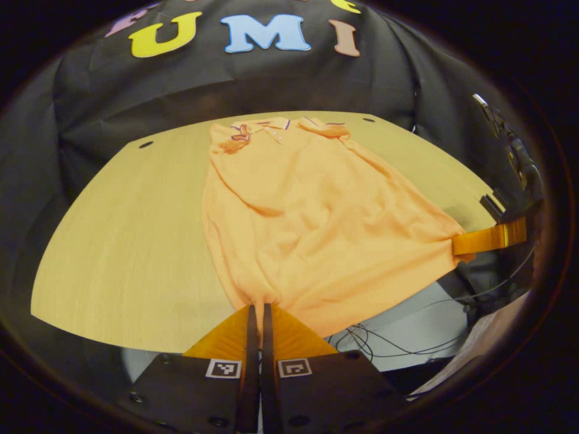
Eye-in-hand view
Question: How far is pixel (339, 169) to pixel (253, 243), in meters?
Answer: Around 0.220 meters.

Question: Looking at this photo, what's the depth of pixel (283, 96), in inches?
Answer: I'd say 27.1 inches.

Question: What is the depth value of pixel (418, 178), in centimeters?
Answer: It's about 33.5 centimeters away.

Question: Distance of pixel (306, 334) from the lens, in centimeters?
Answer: Looks like 9.7 centimeters.

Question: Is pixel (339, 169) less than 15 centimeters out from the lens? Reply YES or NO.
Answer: NO

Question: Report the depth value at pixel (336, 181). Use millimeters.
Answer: Depth: 295 millimeters.

